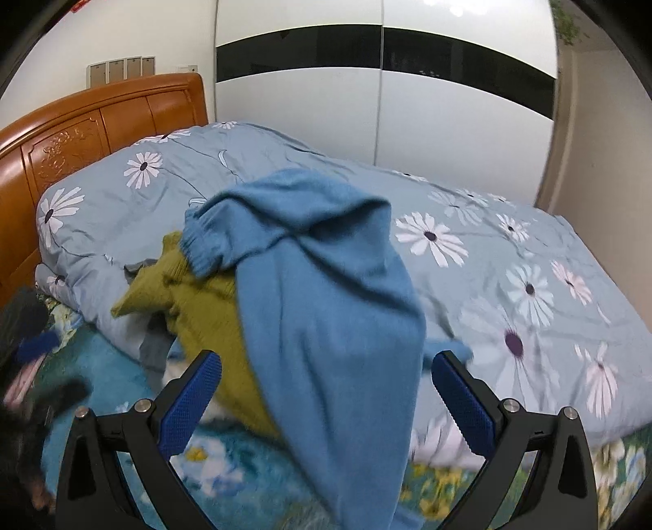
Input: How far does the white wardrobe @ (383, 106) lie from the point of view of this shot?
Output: Around 103.4 centimeters.
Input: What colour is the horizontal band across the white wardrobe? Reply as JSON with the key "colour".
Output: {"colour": "black"}
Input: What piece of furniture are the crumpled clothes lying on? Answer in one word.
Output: Bed
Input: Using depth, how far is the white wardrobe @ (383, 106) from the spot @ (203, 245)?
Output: Around 122.3 centimeters.
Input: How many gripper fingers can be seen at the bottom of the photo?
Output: Two fingers
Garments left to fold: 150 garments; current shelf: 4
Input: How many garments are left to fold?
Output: There are 150 garments left to fold.
